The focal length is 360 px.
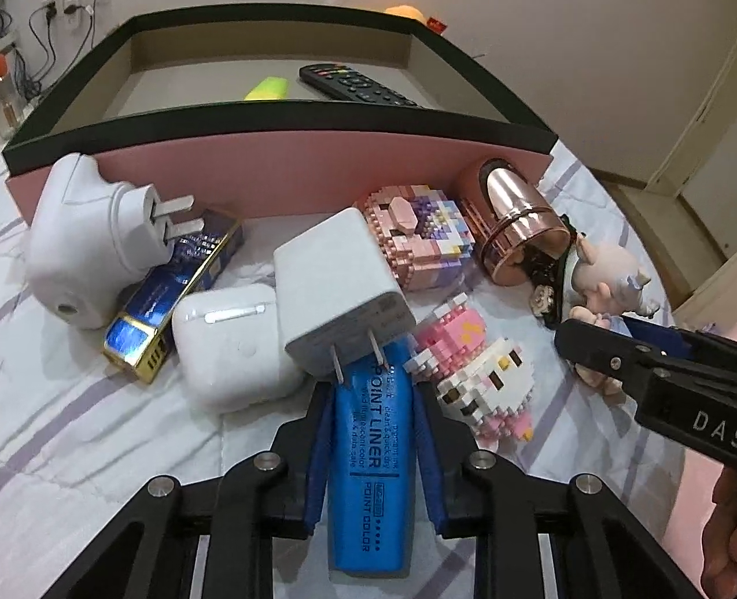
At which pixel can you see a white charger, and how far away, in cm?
(338, 290), 11.1 cm

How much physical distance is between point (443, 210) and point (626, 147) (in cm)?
253.9

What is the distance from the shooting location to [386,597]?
83 millimetres

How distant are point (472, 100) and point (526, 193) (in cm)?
11.8

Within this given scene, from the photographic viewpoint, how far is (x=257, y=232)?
156 millimetres

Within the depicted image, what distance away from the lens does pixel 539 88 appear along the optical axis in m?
1.29

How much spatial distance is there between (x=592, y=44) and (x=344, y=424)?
188.0 centimetres

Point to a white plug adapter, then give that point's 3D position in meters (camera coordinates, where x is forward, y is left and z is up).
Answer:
(83, 249), at (0.087, 0.092, 0.016)

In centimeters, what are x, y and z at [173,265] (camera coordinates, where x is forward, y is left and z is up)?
(12.2, 7.4, 1.3)

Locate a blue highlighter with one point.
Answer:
(369, 471)

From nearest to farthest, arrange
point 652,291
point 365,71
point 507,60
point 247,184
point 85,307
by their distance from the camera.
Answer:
1. point 85,307
2. point 247,184
3. point 652,291
4. point 365,71
5. point 507,60

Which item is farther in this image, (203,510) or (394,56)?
(394,56)

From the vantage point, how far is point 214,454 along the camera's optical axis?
0.10 metres

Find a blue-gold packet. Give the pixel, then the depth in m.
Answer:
(169,290), 0.116 m

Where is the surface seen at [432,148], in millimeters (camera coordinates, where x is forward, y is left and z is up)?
(154, -30, 70)

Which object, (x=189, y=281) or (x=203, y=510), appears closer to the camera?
(x=203, y=510)

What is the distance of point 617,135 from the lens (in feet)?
5.42

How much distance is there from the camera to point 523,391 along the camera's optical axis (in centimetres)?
11.1

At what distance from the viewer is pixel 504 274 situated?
16.2 cm

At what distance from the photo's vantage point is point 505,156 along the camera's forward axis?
0.17 meters

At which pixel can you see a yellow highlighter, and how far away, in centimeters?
(266, 88), 19.3 centimeters

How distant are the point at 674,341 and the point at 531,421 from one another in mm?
96

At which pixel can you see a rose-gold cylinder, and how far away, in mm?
[516,232], 147 mm
